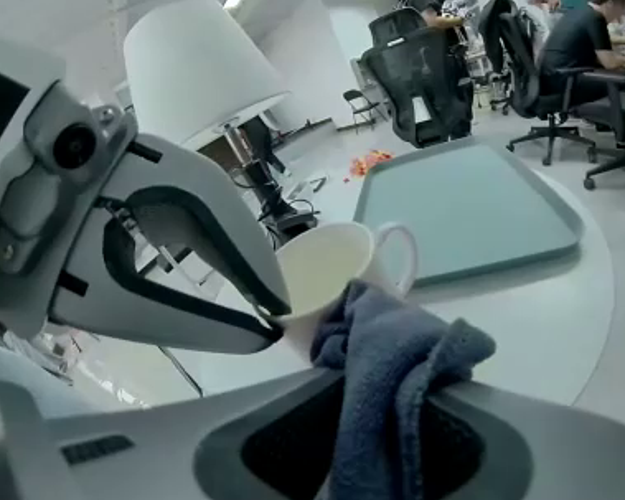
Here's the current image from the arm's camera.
Please report the distance between the lens and the mug at <328, 268>. Report lengths in centimetres. Return JSON.
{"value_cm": 18.3}
Please report the distance between the lens and the point at <507, 319>. Report lengths in centimetres. Return JSON.
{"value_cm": 13.9}
Please report the distance between the lens and the point at <144, 180>. Report lengths in centimetres. Return JSON.
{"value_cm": 10.3}
Please report the distance between the lens and the point at <286, 218>. Report lengths in centimetres. Return JSON.
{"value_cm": 37.0}
Please report the distance between the lens and the point at <505, 309>. Report lengths in centimetres. Return JSON.
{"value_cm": 14.5}
Please report the distance between the lens and the point at <477, 289>. Report lengths in centimetres. Return JSON.
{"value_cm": 17.1}
Tell me how far into the scene the point at <335, 58> sits, measured from the camera. Report lengths in centimetres. Return JSON.
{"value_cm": 381.7}
